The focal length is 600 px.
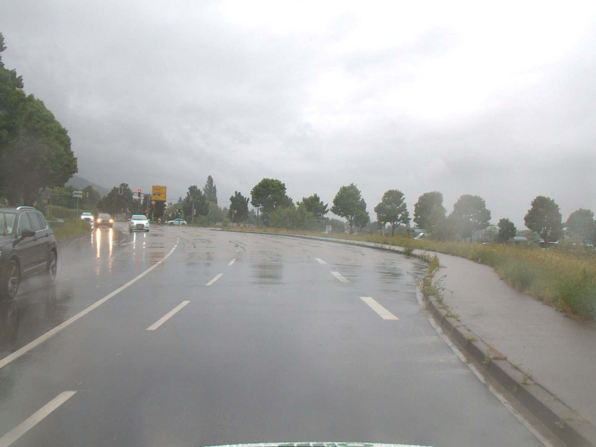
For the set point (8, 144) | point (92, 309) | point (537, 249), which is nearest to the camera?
point (92, 309)

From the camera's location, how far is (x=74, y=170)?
6340 centimetres

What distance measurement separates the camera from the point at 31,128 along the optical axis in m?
42.9

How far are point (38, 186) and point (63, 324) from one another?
5917cm

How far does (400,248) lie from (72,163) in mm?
40128

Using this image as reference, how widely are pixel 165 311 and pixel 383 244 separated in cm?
3222

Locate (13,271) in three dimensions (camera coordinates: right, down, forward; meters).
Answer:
(-5.22, 0.84, 11.02)

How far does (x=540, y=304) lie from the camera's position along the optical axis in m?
10.6

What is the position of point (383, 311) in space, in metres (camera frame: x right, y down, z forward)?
(1.50, 1.48, 10.58)

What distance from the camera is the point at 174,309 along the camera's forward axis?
33.1 feet

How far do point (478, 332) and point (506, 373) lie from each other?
1.87 metres

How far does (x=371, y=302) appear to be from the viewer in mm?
11750

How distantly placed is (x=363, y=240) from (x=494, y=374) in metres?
43.7

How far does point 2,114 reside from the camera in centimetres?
3234

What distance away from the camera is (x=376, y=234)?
52301mm

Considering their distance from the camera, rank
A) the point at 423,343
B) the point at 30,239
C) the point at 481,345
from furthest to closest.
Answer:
the point at 30,239, the point at 423,343, the point at 481,345

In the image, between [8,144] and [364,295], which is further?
[8,144]

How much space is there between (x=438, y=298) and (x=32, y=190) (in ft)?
193

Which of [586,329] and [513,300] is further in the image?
[513,300]

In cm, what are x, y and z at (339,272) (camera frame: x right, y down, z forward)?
(128, 142, 1838)

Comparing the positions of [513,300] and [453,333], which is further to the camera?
[513,300]

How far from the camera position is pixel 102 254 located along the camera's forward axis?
17998 mm

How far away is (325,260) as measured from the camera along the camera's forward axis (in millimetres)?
22655
